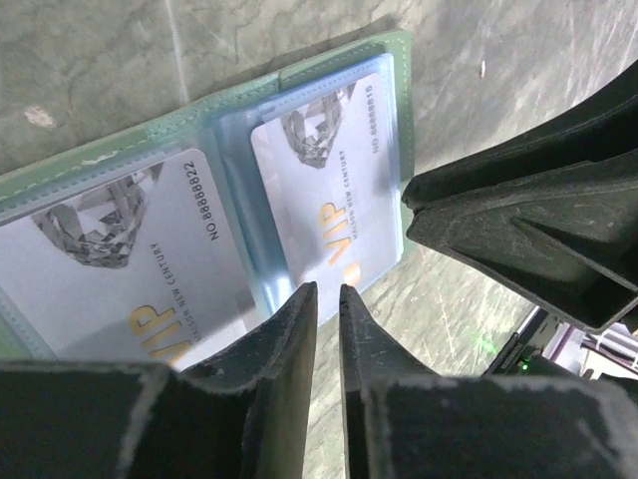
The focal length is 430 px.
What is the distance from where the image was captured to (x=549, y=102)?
274mm

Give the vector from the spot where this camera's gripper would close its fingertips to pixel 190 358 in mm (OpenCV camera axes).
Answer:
(-47, 23, 1)

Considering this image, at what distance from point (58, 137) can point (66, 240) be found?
25 millimetres

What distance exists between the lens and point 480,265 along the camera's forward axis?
15.5 cm

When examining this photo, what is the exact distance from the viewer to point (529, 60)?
0.236m

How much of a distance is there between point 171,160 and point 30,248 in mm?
40

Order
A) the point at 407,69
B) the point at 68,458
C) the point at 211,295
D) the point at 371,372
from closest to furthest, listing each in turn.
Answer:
the point at 68,458 → the point at 371,372 → the point at 211,295 → the point at 407,69

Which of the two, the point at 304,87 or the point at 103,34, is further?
the point at 304,87

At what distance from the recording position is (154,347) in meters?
0.138

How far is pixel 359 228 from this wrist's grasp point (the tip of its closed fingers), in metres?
0.034

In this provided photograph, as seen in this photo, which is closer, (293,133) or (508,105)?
(293,133)

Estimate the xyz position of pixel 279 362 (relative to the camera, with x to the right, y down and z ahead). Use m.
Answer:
(-0.007, 0.023, 0.082)

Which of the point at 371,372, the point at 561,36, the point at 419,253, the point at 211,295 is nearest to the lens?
the point at 371,372

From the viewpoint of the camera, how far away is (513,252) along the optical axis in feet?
0.500

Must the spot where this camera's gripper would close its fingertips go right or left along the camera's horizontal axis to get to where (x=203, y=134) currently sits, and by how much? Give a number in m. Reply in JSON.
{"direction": "left", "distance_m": 0.036}

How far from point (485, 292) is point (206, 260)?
243mm

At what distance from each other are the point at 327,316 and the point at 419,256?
2.81 inches

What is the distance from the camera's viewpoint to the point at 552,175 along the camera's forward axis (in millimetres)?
136

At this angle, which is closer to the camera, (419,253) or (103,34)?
(103,34)

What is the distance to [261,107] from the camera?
0.130m

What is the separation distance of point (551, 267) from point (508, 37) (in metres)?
0.129

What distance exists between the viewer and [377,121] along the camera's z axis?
0.156 m

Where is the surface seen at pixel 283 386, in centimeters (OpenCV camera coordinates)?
(-0.6, 2.6, 7.7)

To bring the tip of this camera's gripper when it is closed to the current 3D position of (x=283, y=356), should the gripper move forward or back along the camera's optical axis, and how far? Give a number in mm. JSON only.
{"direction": "back", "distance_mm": 64}

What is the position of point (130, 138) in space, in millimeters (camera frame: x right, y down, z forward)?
(-48, -26, 113)

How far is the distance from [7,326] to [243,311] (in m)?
0.069

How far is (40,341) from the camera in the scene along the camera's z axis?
116 mm
